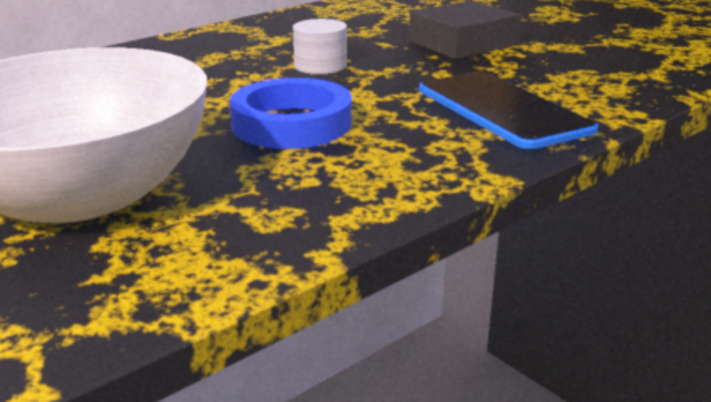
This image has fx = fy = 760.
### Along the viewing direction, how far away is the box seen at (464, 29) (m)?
Around 0.799 meters

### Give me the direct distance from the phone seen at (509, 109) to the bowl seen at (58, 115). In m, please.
Around 0.372 meters

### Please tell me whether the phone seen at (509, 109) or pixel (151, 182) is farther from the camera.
The phone seen at (509, 109)

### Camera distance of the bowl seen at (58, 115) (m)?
Around 0.583 meters

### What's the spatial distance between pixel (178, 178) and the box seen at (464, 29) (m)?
Around 0.381 meters

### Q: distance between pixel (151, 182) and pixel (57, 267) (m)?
Around 0.080 meters

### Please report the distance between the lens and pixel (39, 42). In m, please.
Around 0.969 meters

